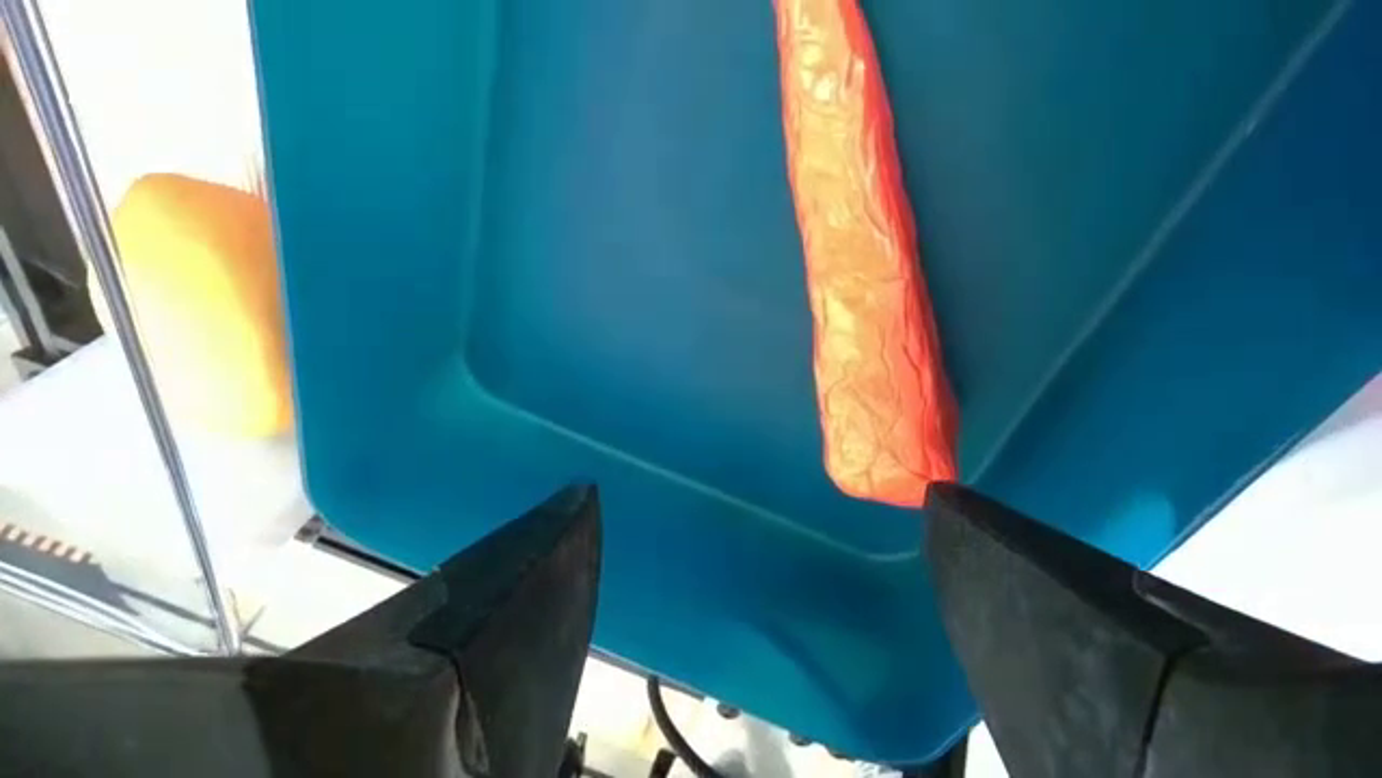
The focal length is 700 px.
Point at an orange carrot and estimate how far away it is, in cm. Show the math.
Pixel: (866, 303)
Endpoints: (804, 259), (917, 244)
Size in the image = sqrt((917 - 804)**2 + (259 - 244)**2) = 114 px
Actual size ~ 2.6 cm
Depth = focal length * actual size / size in the image = 700 * 2.6 / 114 = 16.0 cm
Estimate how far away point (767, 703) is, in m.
0.196
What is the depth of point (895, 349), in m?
0.162
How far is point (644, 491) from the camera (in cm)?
23.9
